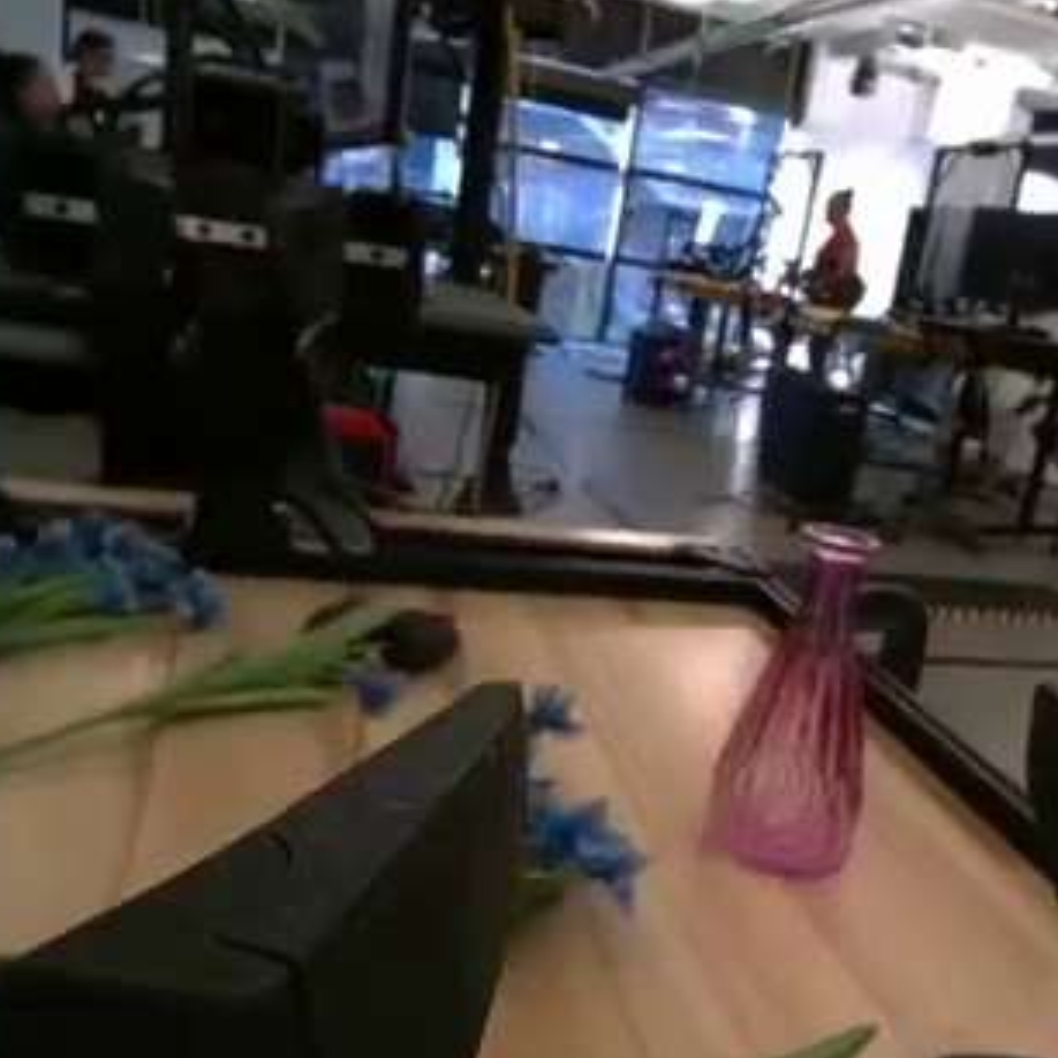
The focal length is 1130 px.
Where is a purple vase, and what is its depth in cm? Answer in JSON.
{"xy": [793, 762], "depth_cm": 47.8}
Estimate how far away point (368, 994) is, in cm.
6.6
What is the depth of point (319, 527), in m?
0.76
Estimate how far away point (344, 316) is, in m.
0.57
